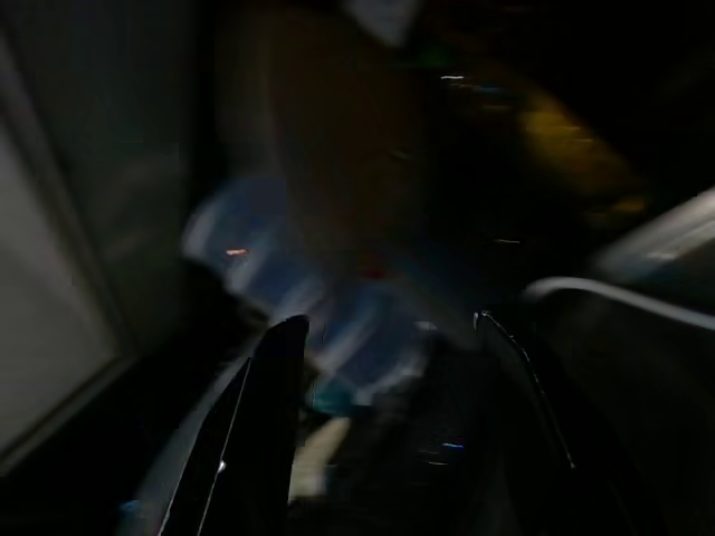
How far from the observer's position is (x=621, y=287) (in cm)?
41.0

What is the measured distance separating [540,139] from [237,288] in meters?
0.485

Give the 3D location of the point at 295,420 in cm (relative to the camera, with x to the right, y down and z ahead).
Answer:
(-1.1, 3.0, 8.1)

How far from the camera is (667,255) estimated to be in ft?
1.262

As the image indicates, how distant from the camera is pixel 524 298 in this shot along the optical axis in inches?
18.54

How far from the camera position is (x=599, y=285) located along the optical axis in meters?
0.424

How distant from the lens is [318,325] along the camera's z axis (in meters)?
0.707

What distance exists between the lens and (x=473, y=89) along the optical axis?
0.467 meters

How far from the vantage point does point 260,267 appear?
69.4 cm

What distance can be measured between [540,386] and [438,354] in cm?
54.4

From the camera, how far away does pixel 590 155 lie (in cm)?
44.1

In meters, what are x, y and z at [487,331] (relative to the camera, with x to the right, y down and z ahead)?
(0.028, 0.016, 0.096)

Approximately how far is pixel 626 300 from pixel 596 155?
143 millimetres

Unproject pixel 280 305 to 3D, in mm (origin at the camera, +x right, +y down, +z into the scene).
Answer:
(-120, 76, 714)

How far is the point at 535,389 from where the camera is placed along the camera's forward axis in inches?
3.07
